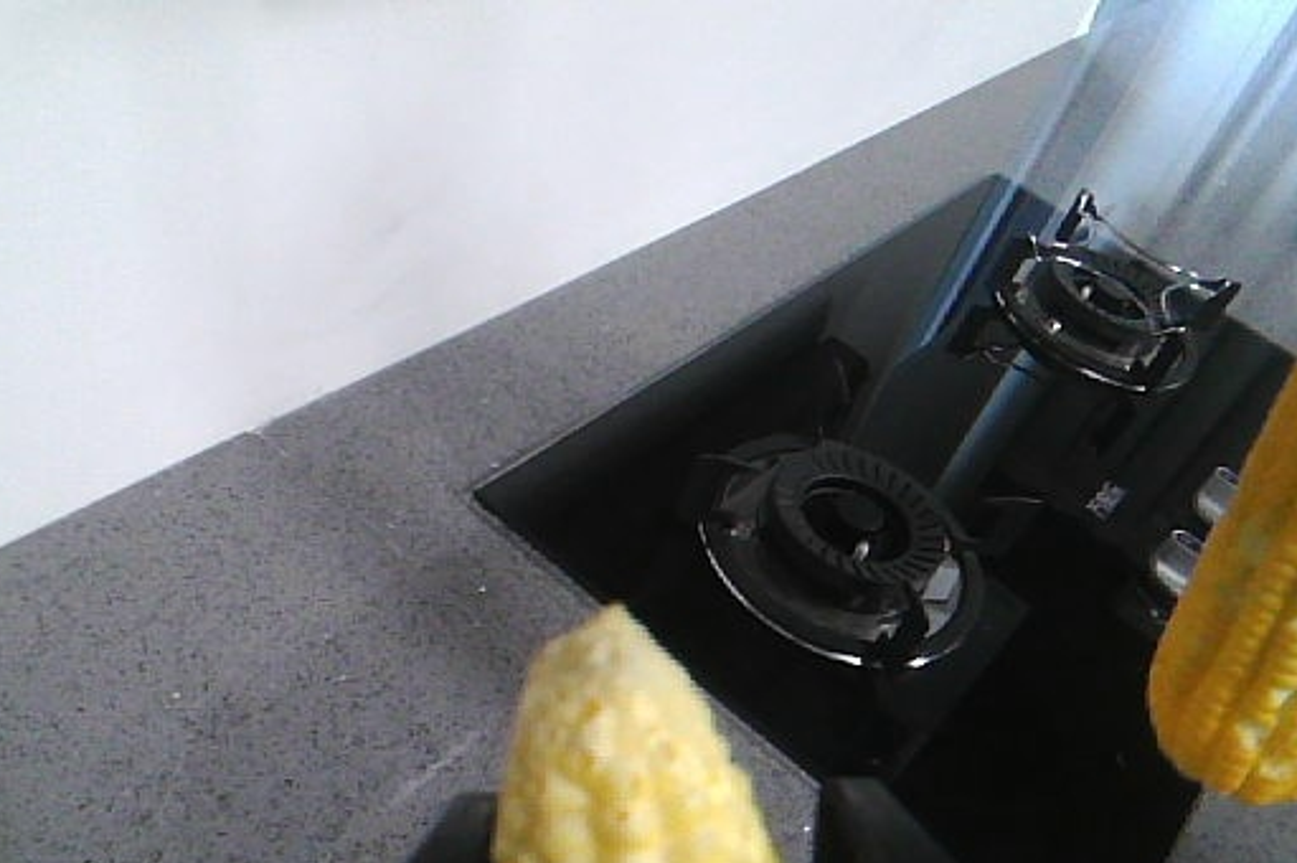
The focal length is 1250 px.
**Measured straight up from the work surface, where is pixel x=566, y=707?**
40.3 cm.

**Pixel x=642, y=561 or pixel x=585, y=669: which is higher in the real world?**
Pixel x=585, y=669.

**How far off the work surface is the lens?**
48.6 cm.

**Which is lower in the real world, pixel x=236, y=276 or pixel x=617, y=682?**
Pixel x=236, y=276.

